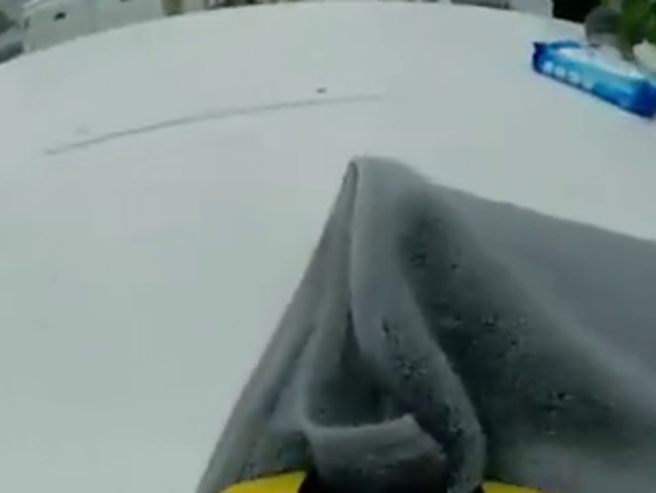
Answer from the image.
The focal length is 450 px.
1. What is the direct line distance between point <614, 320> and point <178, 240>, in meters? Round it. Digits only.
0.19
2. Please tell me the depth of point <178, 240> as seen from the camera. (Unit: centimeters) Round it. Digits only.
21
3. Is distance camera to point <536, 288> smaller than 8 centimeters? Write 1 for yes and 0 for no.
0
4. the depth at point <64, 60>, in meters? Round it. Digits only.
0.58
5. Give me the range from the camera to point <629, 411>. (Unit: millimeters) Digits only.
107
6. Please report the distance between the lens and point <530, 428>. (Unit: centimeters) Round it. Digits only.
11
